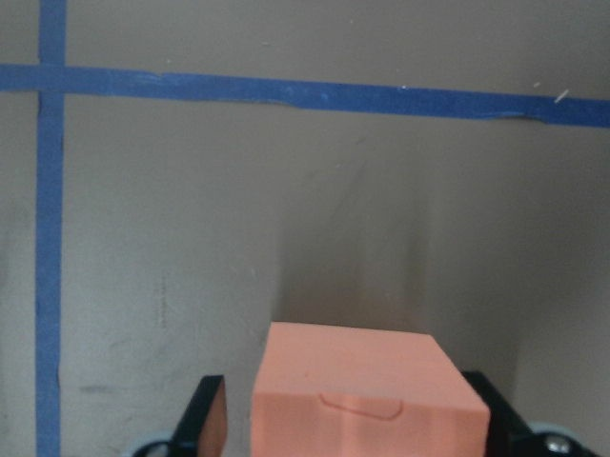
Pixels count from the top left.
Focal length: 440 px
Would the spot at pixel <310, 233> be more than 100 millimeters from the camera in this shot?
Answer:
yes
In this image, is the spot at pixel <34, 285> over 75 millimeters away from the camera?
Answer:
yes
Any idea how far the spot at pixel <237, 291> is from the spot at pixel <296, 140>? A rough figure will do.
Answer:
62 millimeters
